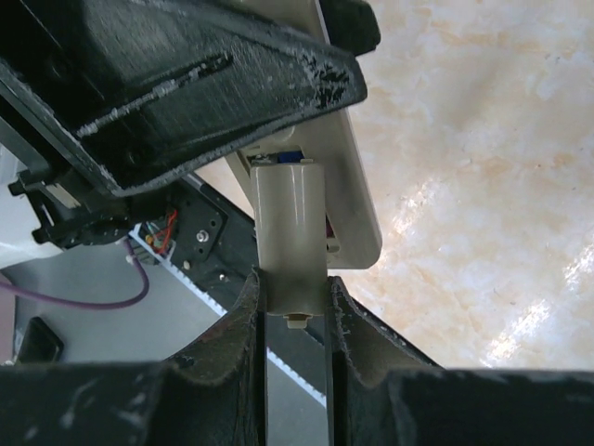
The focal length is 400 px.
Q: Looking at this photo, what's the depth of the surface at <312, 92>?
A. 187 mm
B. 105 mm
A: B
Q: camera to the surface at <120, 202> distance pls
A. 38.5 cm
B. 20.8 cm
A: A
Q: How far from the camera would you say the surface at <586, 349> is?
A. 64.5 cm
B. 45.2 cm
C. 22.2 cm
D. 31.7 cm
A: D
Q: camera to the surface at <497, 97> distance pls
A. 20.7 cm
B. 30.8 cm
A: B
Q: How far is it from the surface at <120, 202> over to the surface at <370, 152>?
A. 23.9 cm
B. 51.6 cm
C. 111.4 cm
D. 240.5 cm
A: A
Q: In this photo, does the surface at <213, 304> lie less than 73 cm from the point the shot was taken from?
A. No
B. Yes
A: B
